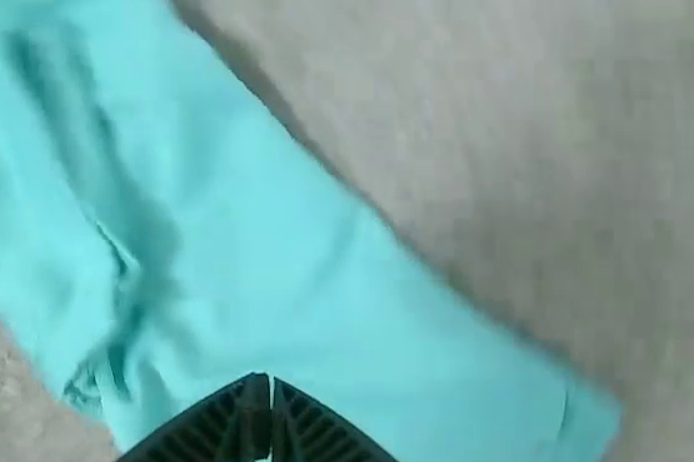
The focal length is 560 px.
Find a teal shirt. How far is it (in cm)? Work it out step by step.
Pixel: (270, 276)
Edges: (87, 412), (314, 159)
Span in the image = sqrt((314 - 87)^2 + (412 - 159)^2) = 340 px
True span: about 13.6 cm
Depth = focal length * true span / span in the image = 560 * 13.6 / 340 = 22.4 cm
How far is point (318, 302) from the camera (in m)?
0.227
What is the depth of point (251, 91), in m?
0.210
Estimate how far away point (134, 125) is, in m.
0.209
